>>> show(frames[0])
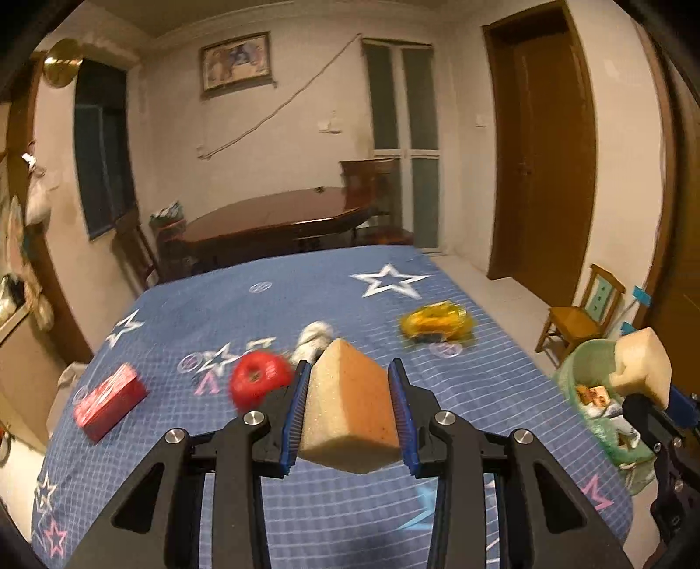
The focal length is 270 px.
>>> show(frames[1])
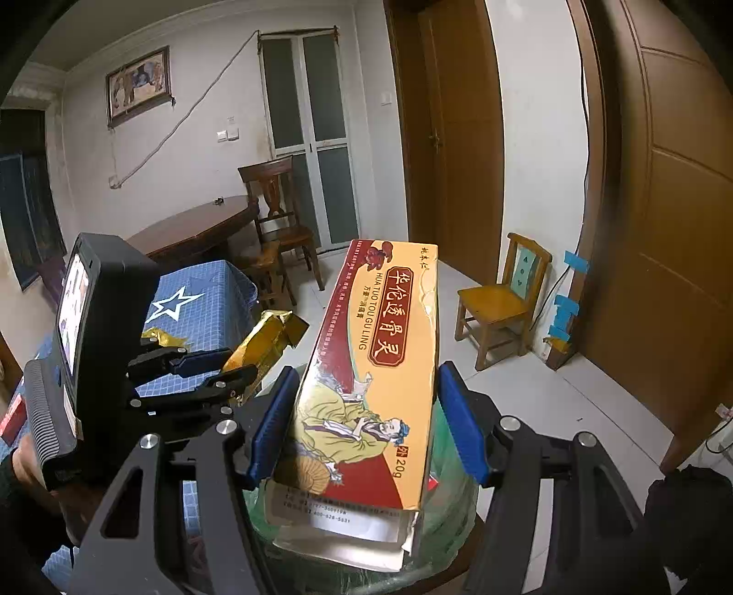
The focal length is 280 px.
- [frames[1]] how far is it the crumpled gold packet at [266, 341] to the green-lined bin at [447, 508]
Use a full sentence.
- The green-lined bin at [447, 508] lies at a distance from the crumpled gold packet at [266, 341] of about 0.20 meters.
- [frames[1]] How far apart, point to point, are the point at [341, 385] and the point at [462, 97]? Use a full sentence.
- The real-world distance between the point at [341, 385] and the point at [462, 97] is approximately 1.77 meters.
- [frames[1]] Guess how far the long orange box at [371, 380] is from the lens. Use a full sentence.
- The photo places the long orange box at [371, 380] at a depth of 0.11 meters.
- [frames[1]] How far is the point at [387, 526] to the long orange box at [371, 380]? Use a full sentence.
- Measured point to point, the point at [387, 526] and the long orange box at [371, 380] are 0.06 meters apart.
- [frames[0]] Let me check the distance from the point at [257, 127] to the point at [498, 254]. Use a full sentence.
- The straight-line distance between the point at [257, 127] and the point at [498, 254] is 2.17 meters.
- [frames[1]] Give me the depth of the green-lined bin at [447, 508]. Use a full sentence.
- Seen from the camera, the green-lined bin at [447, 508] lies at a depth of 0.17 meters.
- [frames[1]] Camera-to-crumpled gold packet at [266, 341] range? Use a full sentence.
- The crumpled gold packet at [266, 341] has a depth from the camera of 0.22 meters.
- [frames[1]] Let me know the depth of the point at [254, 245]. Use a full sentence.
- From where the picture was taken, the point at [254, 245] is about 1.99 meters away.
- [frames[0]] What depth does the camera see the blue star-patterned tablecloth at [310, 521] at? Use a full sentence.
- The blue star-patterned tablecloth at [310, 521] appears at a camera distance of 0.17 meters.
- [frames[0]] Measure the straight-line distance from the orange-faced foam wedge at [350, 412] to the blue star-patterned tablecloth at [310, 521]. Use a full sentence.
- The orange-faced foam wedge at [350, 412] and the blue star-patterned tablecloth at [310, 521] are 0.18 meters apart.
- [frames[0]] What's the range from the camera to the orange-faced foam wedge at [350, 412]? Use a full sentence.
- The orange-faced foam wedge at [350, 412] has a depth from the camera of 0.08 meters.
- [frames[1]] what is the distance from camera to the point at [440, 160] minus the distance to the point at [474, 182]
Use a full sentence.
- Relative to the camera, the point at [440, 160] is deeper than the point at [474, 182] by 0.22 meters.
